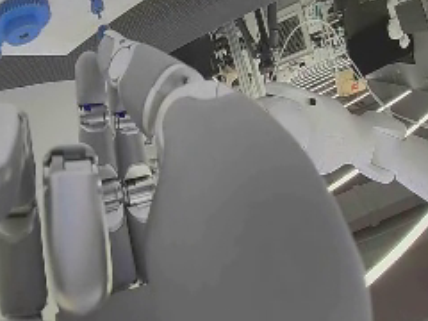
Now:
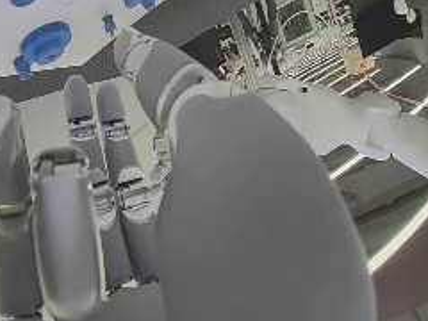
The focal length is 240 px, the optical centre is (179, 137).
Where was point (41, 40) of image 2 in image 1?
[13, 13]
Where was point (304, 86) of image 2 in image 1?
[311, 97]
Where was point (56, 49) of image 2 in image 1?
[30, 26]
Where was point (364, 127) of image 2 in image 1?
[370, 147]
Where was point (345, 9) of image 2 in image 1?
[338, 31]
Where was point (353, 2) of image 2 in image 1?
[348, 24]
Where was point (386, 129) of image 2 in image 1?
[391, 150]
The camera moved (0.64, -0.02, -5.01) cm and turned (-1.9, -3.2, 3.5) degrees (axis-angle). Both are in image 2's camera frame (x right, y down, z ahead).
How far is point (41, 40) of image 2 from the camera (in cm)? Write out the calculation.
Match in image 1: (13, 13)
Lens distortion: too large to triangulate
Estimated depth: about 22.6 cm
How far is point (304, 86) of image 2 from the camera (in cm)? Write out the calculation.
Match in image 1: (311, 97)
Lens distortion: too large to triangulate
Estimated depth: about 38.5 cm
